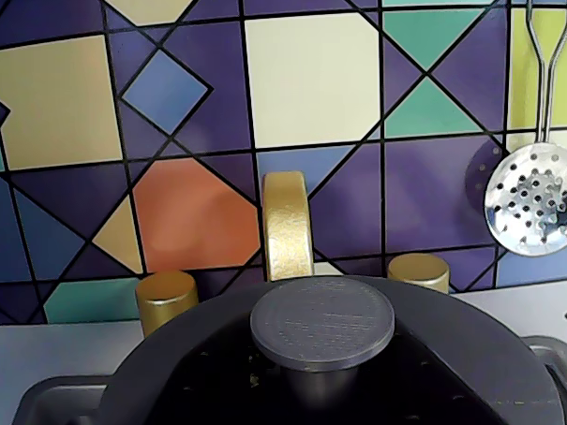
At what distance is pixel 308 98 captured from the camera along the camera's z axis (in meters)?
0.279

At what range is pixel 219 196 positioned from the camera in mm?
296

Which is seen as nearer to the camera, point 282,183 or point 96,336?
point 282,183

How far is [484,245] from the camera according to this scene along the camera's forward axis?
32.0cm

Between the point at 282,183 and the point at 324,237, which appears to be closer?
the point at 282,183

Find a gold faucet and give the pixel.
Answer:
[288,225]

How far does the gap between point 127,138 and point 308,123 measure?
84 millimetres

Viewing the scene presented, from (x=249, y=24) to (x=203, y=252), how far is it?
11.4 centimetres

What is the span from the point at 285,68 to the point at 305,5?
29mm

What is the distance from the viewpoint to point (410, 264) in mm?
297

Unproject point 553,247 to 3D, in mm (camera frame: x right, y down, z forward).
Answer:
(136, 18, 299)

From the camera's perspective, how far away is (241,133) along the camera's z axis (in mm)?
284

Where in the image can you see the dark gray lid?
[449,358]

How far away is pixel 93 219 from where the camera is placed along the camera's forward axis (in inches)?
11.74

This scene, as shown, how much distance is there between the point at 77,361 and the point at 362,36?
204 mm

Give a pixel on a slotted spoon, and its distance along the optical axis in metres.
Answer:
[533, 197], 0.294 metres

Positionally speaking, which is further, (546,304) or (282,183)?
(546,304)

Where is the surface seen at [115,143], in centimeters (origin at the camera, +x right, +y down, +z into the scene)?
(-7.7, -3.2, 28.3)

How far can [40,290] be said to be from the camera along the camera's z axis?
0.315 m

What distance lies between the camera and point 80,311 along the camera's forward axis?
0.322m
